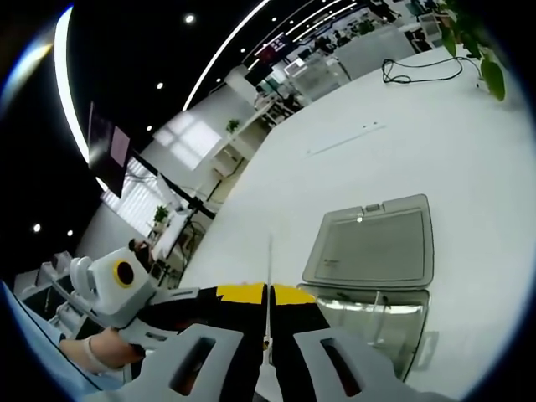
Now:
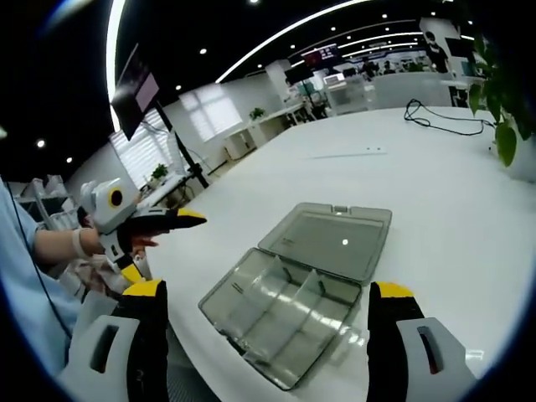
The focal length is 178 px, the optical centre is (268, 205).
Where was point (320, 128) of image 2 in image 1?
[303, 120]
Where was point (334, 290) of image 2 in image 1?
[401, 301]
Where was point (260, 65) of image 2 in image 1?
[218, 79]
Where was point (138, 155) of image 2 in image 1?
[134, 205]
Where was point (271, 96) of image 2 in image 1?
[241, 104]
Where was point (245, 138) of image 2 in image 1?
[230, 153]
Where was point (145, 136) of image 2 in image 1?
[134, 185]
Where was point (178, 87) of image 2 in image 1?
[149, 128]
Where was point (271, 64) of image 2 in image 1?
[229, 74]
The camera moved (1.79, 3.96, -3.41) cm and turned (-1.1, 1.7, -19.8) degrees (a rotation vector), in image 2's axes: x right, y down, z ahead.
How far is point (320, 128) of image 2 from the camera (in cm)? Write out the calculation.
Same point in image 1: (303, 120)
Lens distortion: too large to triangulate
Depth by eye: about 84.5 cm
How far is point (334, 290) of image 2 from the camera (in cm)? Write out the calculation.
Same point in image 1: (401, 301)
Lens distortion: too large to triangulate
Depth by eye: about 16.6 cm
